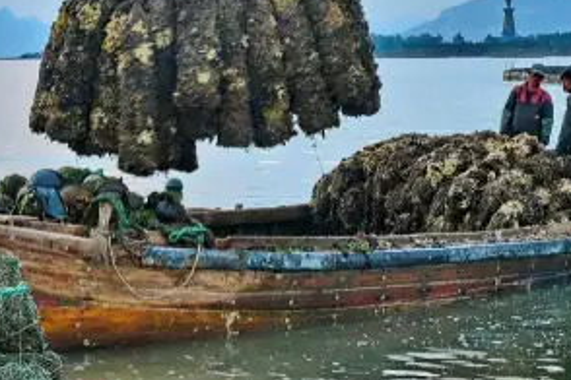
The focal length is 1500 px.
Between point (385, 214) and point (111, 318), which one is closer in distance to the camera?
point (111, 318)

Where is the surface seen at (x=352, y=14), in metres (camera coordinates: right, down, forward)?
(0.68, -1.77, 15.11)

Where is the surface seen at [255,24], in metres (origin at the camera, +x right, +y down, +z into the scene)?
(-0.29, -1.59, 14.31)

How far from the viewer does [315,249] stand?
16.6 m

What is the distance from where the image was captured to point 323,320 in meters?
15.8

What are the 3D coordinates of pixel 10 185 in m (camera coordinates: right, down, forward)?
(-2.99, -0.05, 16.44)

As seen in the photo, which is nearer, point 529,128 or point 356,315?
point 356,315

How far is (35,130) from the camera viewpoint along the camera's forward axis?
14.9 metres

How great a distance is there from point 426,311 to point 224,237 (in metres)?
2.61

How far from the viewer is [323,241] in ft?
55.2

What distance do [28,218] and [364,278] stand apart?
3.62 meters

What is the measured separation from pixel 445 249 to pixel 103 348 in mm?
4150

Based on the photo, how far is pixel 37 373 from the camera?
9.26 meters

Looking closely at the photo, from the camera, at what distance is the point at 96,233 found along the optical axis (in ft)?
46.5

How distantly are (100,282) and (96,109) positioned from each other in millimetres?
1693

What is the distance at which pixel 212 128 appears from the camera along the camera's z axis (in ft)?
47.0

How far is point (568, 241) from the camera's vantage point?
1791 cm

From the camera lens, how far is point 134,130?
1408 centimetres

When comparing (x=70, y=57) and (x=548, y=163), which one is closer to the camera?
(x=70, y=57)

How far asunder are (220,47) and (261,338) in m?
3.14

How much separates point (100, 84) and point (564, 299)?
6380mm
